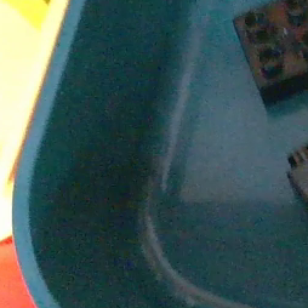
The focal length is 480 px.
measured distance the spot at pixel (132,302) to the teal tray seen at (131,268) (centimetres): 2.0
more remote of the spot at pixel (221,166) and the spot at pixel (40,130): spot at pixel (221,166)
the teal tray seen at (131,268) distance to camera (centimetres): 17.4
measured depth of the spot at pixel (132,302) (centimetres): 15.5
